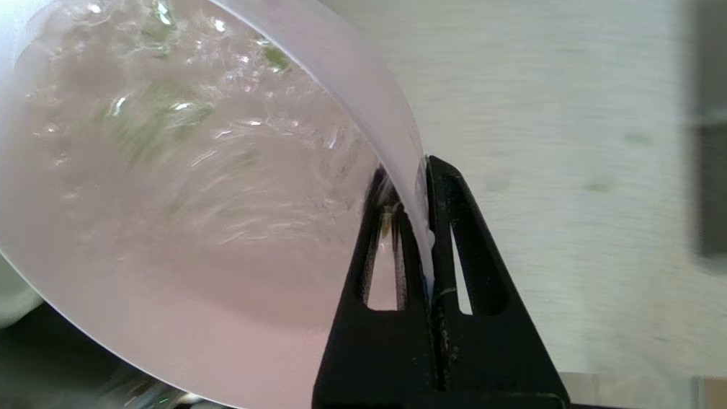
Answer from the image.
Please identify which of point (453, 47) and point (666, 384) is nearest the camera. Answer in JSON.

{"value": "point (453, 47)"}

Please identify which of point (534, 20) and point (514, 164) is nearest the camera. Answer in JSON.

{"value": "point (534, 20)"}

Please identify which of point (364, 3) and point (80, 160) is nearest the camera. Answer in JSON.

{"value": "point (80, 160)"}

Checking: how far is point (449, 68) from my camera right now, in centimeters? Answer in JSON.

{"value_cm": 30.3}

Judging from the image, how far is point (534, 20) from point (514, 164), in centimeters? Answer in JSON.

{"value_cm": 9.4}

